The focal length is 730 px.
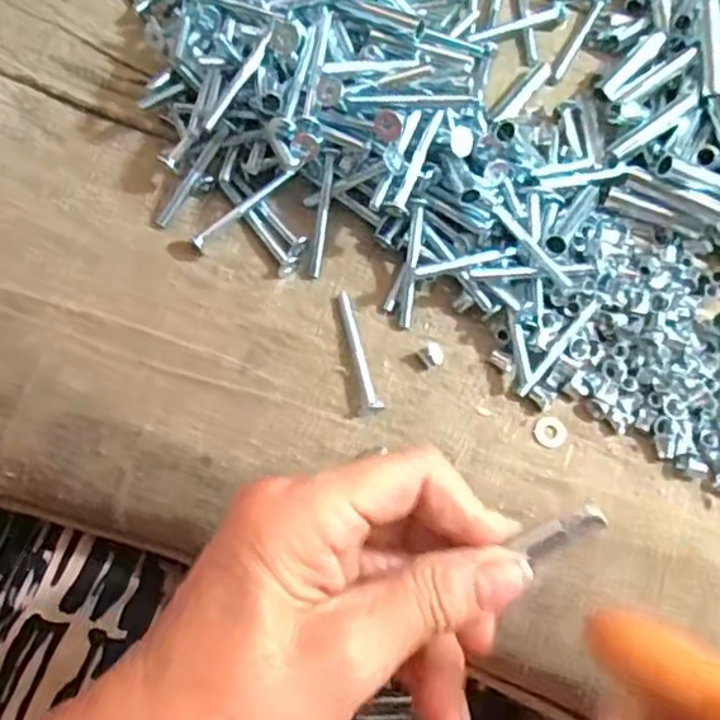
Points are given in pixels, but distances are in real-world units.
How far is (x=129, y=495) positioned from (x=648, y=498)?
21.3cm

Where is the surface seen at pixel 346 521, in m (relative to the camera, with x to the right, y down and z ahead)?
(-0.004, 0.045, 0.202)

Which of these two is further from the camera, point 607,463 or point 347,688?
point 607,463

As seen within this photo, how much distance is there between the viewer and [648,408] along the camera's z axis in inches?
12.16

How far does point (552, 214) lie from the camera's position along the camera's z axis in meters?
0.319

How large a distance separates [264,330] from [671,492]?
0.183 meters

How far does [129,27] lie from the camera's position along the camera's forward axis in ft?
1.174

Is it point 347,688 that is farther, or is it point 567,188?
point 567,188

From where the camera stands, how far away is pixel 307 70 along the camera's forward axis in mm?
310

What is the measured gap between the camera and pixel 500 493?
11.66 inches

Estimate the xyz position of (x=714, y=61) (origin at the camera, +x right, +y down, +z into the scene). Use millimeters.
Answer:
(166, -140, 342)

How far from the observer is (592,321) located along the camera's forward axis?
1.037 feet

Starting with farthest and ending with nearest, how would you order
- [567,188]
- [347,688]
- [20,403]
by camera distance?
[567,188], [20,403], [347,688]

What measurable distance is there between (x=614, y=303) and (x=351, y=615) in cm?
18.8

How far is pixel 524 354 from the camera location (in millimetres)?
307

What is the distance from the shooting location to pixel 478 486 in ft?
0.972

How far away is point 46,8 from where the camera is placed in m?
0.350

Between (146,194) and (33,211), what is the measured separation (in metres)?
0.049

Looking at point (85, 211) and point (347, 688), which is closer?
point (347, 688)

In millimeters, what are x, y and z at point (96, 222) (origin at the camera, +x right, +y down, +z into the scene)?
(-116, -61, 323)

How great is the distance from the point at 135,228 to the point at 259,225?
0.055 metres

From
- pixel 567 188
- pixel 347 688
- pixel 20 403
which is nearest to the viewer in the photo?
pixel 347 688

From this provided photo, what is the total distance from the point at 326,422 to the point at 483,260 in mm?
99
